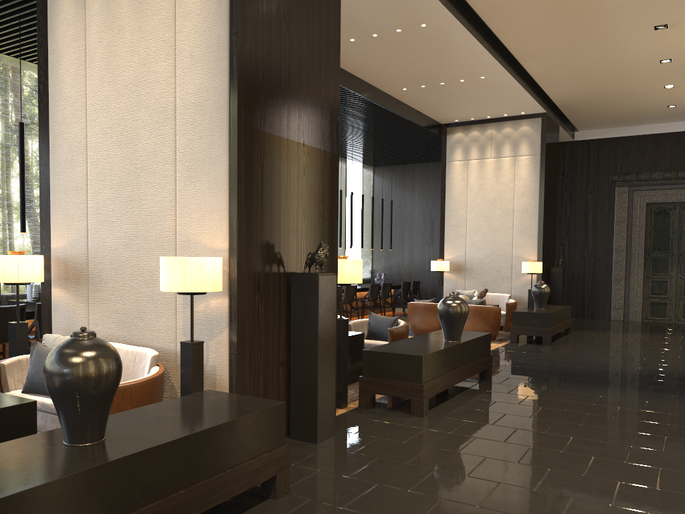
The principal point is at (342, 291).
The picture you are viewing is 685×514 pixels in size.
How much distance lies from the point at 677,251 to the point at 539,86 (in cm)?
552

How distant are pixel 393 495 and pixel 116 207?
2.88m

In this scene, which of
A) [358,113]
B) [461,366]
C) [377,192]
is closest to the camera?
[461,366]

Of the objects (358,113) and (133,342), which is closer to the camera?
(133,342)

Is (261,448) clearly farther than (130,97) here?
No

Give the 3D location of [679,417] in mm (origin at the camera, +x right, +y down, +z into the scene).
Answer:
(2868, 1069, 5033)

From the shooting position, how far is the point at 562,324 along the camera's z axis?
10164mm

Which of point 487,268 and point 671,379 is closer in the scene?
point 671,379

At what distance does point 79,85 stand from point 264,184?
182cm

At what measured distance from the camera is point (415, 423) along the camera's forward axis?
15.7ft

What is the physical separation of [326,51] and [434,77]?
5.13 meters

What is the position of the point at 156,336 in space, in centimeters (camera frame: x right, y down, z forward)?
(-134, 32, 426)

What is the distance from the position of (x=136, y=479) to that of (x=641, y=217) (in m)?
13.4

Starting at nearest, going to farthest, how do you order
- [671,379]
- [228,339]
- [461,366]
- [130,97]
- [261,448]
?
1. [261,448]
2. [228,339]
3. [130,97]
4. [461,366]
5. [671,379]

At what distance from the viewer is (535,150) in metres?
11.5

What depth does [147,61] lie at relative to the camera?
420 cm

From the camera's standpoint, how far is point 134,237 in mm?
4340

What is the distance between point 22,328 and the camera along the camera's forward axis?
15.1 ft

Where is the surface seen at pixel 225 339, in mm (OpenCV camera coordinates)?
(-775, 316, 3932)

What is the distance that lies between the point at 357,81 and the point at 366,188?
7458mm

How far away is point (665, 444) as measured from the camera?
430 cm

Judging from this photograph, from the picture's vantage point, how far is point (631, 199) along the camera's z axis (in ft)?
43.8

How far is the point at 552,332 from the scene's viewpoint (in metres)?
9.46
